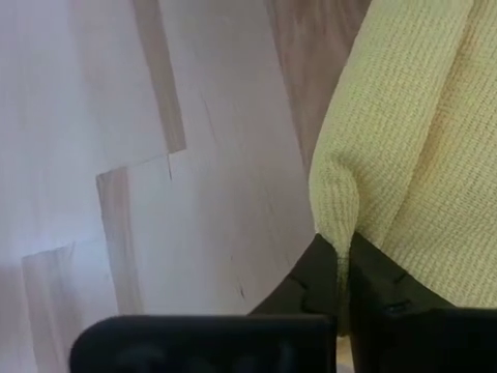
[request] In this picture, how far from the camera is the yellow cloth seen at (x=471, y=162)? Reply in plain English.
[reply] It's about 10.3 cm away.
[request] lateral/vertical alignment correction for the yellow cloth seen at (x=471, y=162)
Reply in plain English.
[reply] Roughly 4.3 cm to the right and 2.7 cm up.
